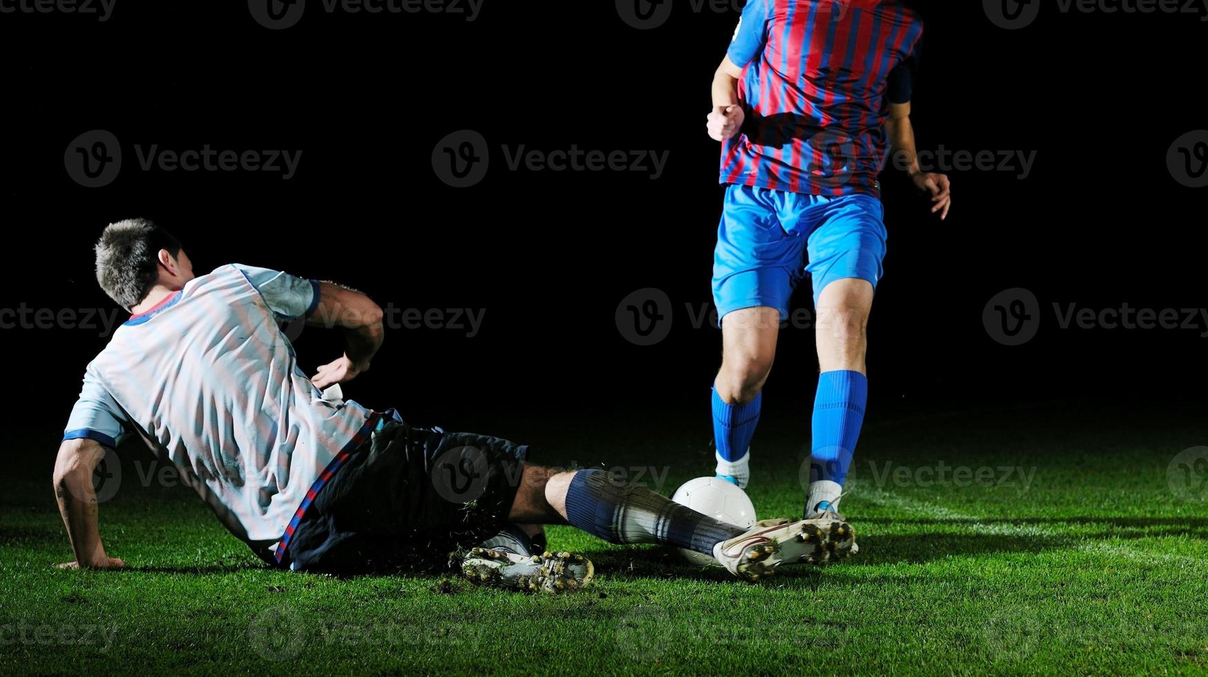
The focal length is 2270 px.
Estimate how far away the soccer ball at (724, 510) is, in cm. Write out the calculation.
Edge pixels: (714, 477), (714, 566)
Physical size: about 28.9 cm
Apparent size = 566 - 477 = 89 px
Depth = focal length * physical size / apparent size = 2270 * 28.9 / 89 = 737.1 cm
